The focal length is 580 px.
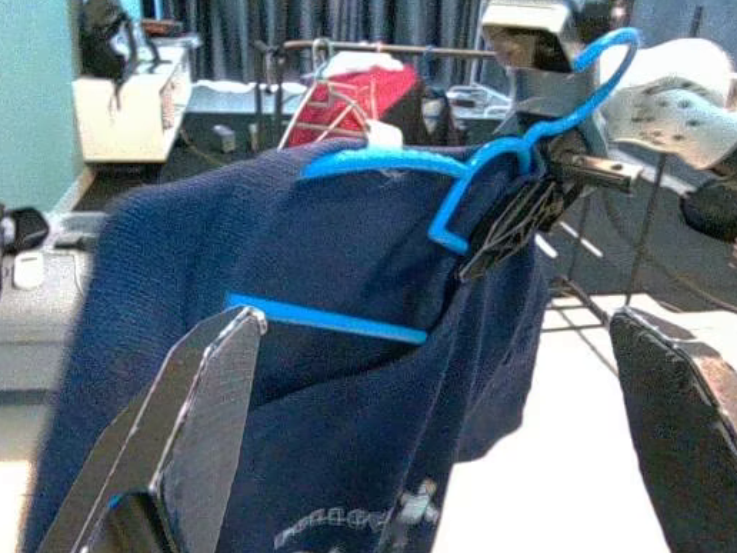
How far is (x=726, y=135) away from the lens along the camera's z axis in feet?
1.032

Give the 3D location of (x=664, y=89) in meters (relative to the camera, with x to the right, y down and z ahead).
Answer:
(0.165, -0.105, 0.313)

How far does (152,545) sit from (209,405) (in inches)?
0.77

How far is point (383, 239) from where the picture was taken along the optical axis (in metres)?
0.281

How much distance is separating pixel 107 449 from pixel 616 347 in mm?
84

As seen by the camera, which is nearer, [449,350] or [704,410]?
[704,410]

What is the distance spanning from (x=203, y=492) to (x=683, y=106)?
1.083 feet

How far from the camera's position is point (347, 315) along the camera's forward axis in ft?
0.937

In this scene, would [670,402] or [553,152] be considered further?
[553,152]

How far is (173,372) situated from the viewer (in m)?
0.081

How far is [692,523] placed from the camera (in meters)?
0.079

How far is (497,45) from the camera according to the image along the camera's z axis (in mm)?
269

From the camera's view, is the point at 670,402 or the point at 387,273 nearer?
the point at 670,402

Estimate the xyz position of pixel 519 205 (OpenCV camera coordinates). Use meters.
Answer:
(0.078, -0.037, 0.295)

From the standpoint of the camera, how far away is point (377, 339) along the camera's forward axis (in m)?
0.304

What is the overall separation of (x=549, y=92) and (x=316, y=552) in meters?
0.306

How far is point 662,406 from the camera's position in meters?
0.087
